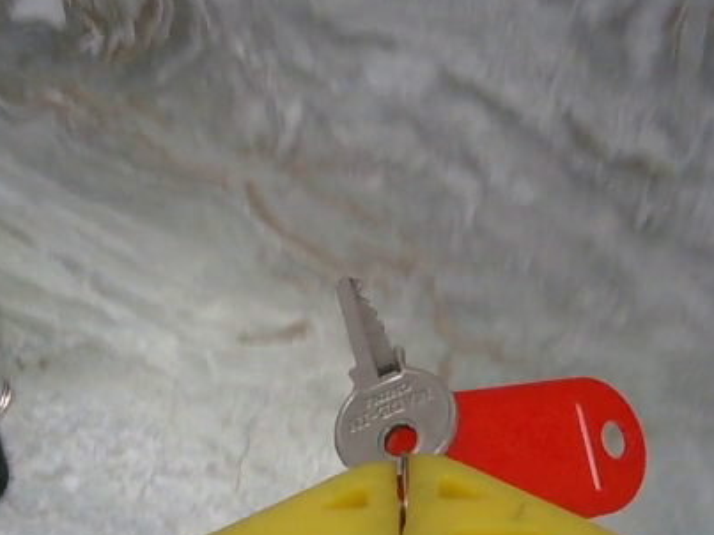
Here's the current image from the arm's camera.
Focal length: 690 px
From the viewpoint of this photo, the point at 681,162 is 206mm away.
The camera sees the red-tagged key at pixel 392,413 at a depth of 99mm.
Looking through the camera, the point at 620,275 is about 204mm away.
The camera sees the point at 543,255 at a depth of 208mm.
